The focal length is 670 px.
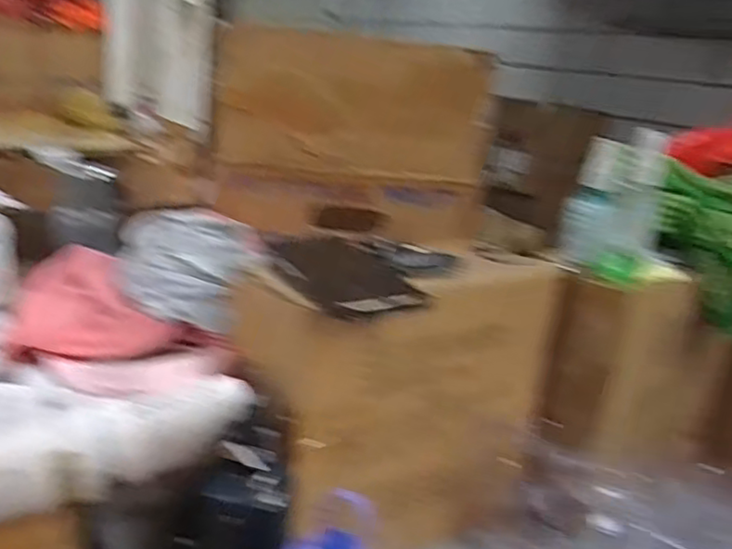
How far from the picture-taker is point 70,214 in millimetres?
856

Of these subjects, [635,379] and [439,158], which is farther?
[439,158]

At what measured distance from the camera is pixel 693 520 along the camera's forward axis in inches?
22.41

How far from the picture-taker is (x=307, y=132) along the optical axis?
0.779 m

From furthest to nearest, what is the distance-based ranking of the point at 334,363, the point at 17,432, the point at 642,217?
the point at 642,217 > the point at 334,363 > the point at 17,432

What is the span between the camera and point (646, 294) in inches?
23.92

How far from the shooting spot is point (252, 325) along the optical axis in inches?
22.26

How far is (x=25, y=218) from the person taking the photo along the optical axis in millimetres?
1142

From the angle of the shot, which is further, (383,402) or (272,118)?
(272,118)

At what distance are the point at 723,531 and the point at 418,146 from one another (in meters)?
0.493

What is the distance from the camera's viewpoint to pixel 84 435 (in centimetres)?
40.7

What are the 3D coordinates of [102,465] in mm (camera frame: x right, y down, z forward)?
(-161, 116, 411)

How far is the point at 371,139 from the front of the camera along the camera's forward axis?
791mm

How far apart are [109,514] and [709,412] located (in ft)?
2.232

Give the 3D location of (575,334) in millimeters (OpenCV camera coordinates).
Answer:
(198, 57, 636)

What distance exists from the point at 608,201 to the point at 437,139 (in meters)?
0.224

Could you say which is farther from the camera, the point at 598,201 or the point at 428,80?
the point at 428,80

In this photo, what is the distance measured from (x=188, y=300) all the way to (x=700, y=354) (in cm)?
57.7

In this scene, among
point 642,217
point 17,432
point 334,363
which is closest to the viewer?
point 17,432

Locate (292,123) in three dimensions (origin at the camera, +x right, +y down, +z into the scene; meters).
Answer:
(-0.084, -0.173, 0.771)

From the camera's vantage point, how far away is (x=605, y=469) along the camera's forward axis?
641mm

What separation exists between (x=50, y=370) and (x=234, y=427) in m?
0.187

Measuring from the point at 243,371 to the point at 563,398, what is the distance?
1.051 feet
